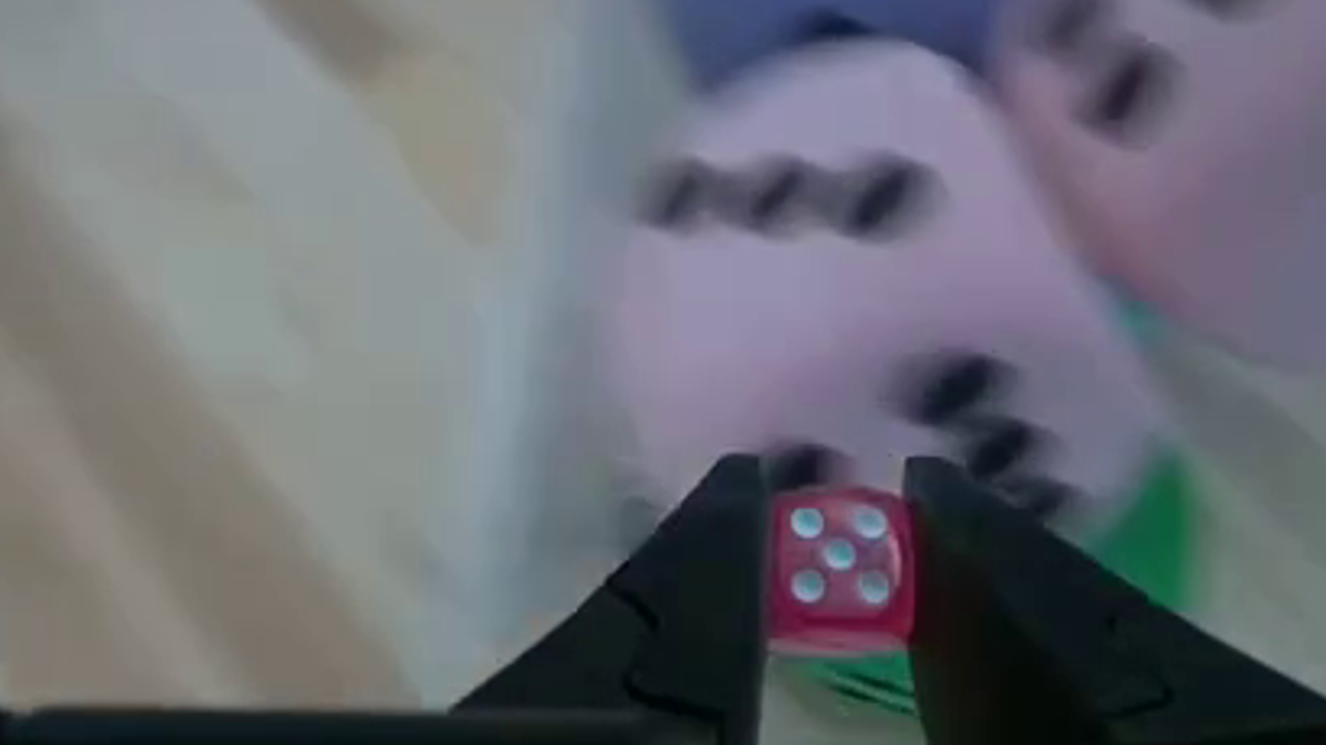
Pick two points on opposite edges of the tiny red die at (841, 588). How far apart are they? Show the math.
Actual size ≈ 1.6 cm
Endpoints: (841, 487), (841, 655)
Apparent size = 655 − 487 = 168 px
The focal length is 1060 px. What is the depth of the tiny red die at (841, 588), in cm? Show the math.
Distance from the camera = focal length × actual size ÷ apparent size = 1060 × 1.6 ÷ 168 = 10.1 cm
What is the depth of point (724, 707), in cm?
6.1
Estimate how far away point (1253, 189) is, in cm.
16.0
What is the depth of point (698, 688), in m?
0.06
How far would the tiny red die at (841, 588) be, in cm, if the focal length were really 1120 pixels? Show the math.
Distance from the camera = focal length × actual size ÷ apparent size = 1120 × 1.6 ÷ 168 = 10.7 cm
